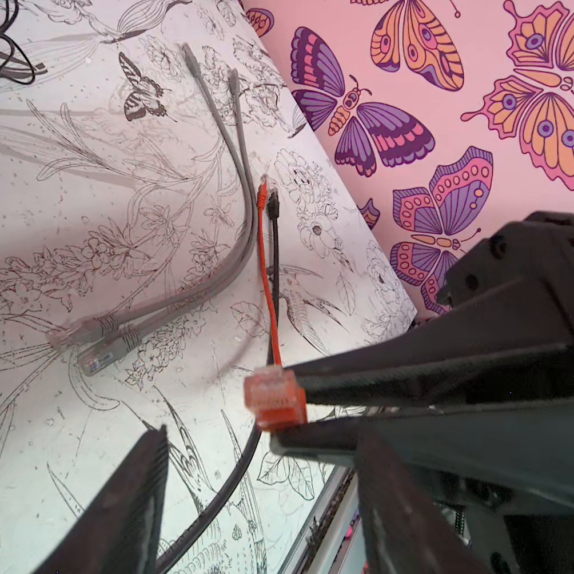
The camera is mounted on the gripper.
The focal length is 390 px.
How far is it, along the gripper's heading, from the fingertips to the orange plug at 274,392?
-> 0.7 cm
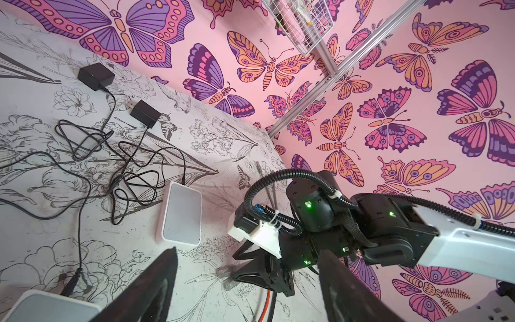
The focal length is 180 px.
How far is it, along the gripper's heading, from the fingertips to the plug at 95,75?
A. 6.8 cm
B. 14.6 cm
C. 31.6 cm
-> C. 31.6 cm
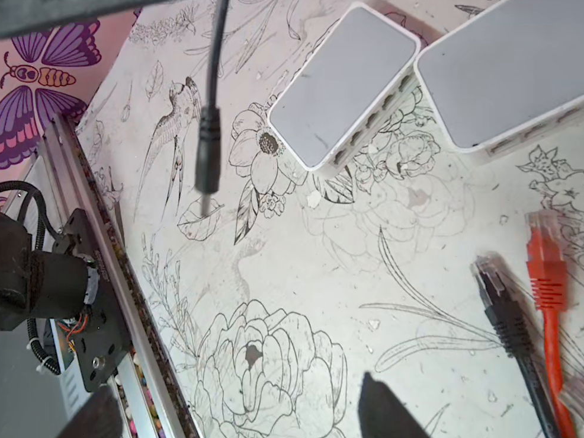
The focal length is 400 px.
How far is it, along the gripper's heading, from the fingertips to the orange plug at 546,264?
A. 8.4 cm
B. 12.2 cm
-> A. 8.4 cm
